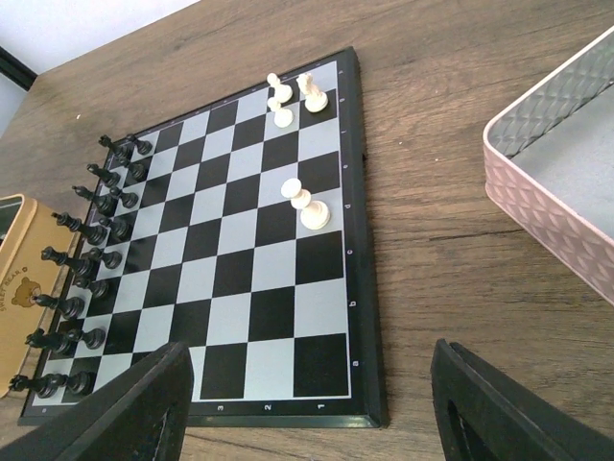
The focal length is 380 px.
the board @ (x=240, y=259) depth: 25.8 cm
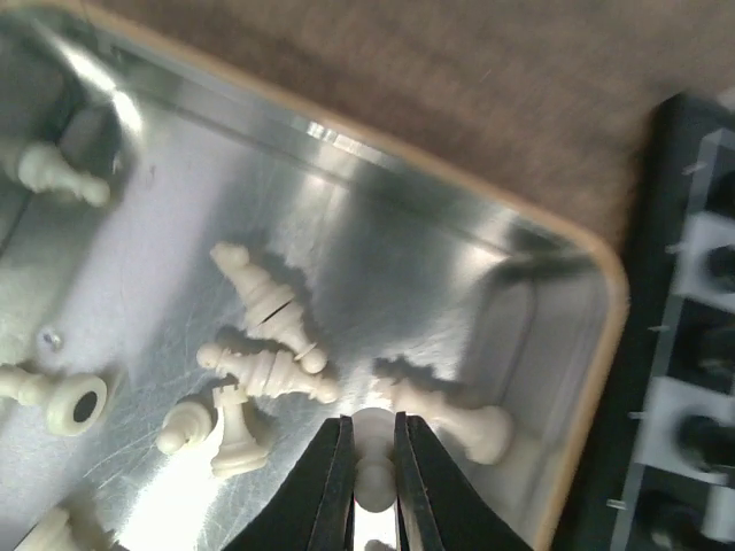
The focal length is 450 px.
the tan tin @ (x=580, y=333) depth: 12.5 cm
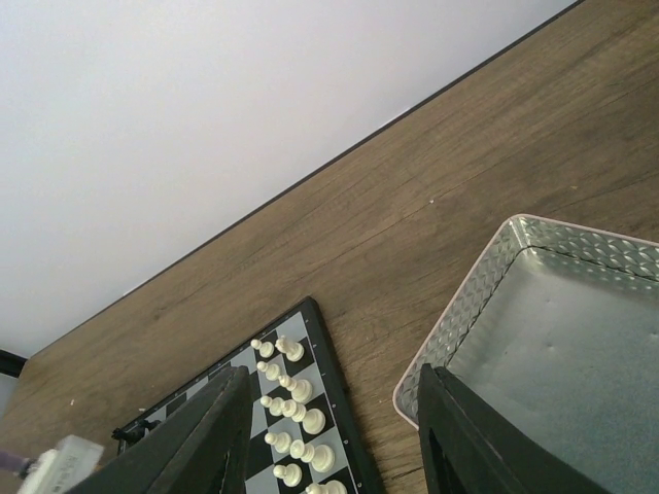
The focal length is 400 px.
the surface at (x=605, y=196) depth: 32.2 cm
